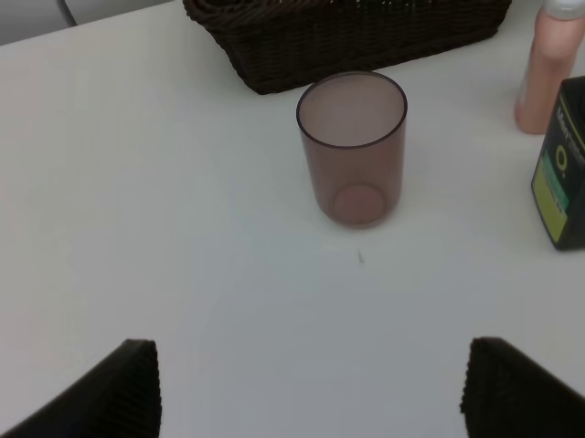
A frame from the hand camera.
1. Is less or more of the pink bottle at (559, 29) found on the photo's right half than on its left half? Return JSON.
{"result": "more"}
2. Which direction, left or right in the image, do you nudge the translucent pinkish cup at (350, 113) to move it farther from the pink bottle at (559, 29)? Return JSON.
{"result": "left"}
